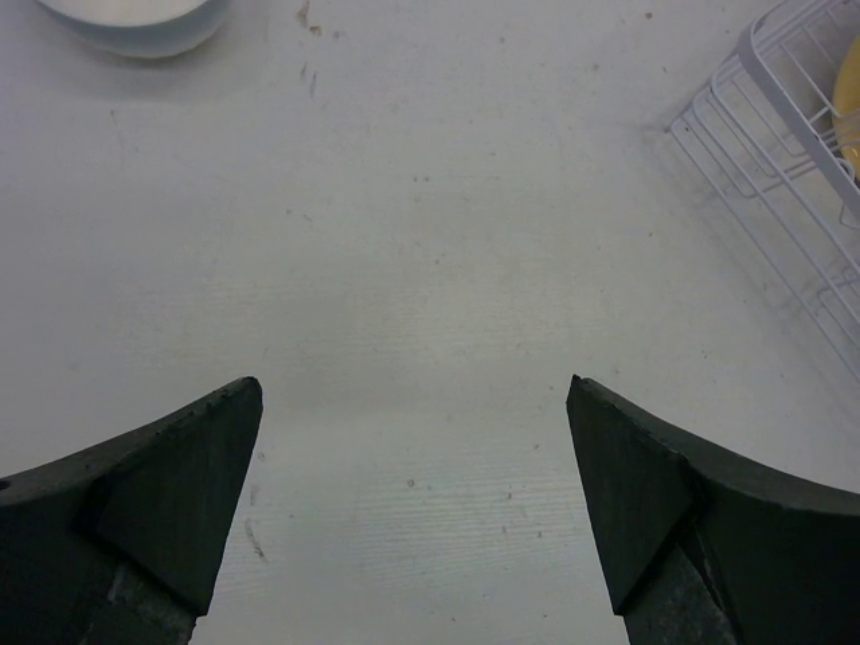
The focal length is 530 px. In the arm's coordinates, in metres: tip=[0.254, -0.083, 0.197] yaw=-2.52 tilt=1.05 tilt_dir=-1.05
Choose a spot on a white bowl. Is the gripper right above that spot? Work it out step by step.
White bowl: at (159, 34)
Spot straight below the gripper: (368, 423)
Offset right in the image ~ -0.125 m
Offset up in the image ~ 0.210 m
Image right, in the arm's axes = (cos(yaw), sin(yaw)) = (cos(-2.52), sin(-2.52)) = (-0.813, -0.582)
Image up, in the arm's axes = (-sin(yaw), cos(yaw)) = (0.582, -0.813)
Move = offset right * image right + offset up * image up = -0.125 * (-0.813, -0.582) + 0.210 * (0.582, -0.813) = (0.224, -0.098) m
Goal = tip + move = (0.254, -0.083) + (0.224, -0.098) = (0.478, -0.181) m
Length of the move = sqrt(0.224**2 + (-0.098)**2) = 0.244 m
Lined up (within 0.02 m)? 0.244 >= 0.02, so no
